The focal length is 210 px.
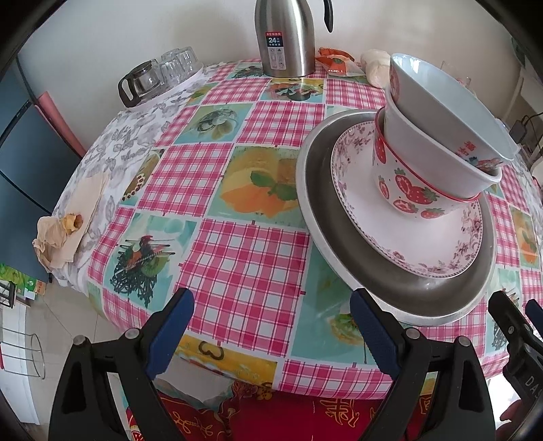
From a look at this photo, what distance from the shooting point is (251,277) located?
0.20 meters

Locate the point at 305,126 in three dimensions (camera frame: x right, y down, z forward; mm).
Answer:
(53, -161, 281)

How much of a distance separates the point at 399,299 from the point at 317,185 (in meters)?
0.11

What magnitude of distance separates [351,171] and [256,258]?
12.7cm

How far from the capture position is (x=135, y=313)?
0.19 metres

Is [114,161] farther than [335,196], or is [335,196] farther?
[114,161]

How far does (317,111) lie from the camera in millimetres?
295

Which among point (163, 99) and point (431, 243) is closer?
point (431, 243)

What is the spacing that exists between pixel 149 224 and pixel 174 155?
124mm

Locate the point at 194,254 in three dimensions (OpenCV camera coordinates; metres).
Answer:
(-0.082, 0.022, 0.214)

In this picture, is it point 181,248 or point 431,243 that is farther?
point 181,248

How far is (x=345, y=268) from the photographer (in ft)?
0.42

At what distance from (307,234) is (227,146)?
0.17 meters

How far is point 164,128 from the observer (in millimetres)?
338

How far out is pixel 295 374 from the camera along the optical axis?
152 millimetres

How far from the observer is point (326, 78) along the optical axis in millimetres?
351

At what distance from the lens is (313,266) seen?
7.59 inches
